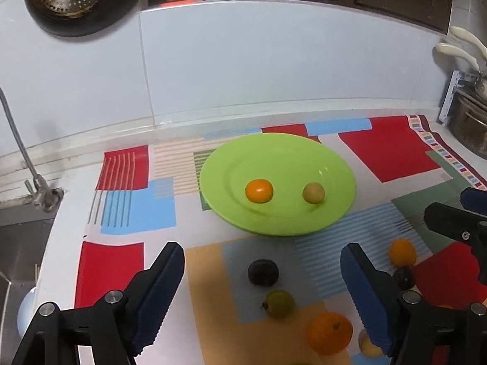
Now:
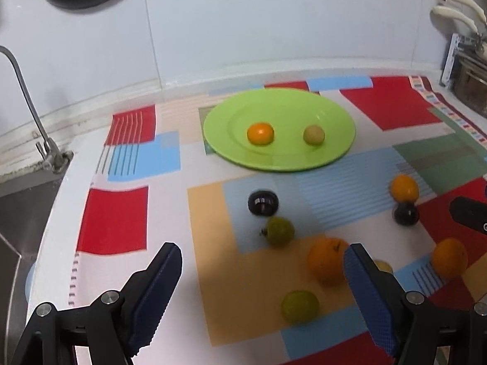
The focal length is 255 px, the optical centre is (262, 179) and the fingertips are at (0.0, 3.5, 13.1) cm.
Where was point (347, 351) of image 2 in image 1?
out of view
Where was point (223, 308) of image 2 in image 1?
out of view
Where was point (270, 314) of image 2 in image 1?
out of view
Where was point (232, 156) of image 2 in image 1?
[230, 217]
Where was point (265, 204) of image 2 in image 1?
[265, 275]
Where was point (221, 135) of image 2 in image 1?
[218, 189]
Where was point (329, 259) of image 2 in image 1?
[328, 334]
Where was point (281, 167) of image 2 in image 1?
[280, 232]
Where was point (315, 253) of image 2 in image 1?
[315, 327]
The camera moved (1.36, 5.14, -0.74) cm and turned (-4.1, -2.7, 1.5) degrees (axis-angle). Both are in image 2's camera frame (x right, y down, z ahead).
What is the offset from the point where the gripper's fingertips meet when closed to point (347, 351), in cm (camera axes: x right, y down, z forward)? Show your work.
Match in image 1: out of view, so can't triangulate
Depth by eye ≈ 15.6 cm
Right of the camera ≈ 6.6 cm
Down from the camera ≈ 13.3 cm
Offset = (right, down, depth) − fingertips = (6.6, 13.3, 15.6) − (0.0, 3.5, 13.1) = (6.6, 9.8, 2.5) cm
Is that point where the fingertips would close? no
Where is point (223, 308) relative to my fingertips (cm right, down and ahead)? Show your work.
Match in image 1: out of view, so can't triangulate
Depth by eye ≈ 18.9 cm
Right of the camera ≈ -3.2 cm
Down from the camera ≈ 10.6 cm
Offset = (right, down, depth) − fingertips = (-3.2, 10.6, 18.9) − (0.0, 3.5, 13.1) = (-3.2, 7.1, 5.8) cm
Is that point where the fingertips would close? no
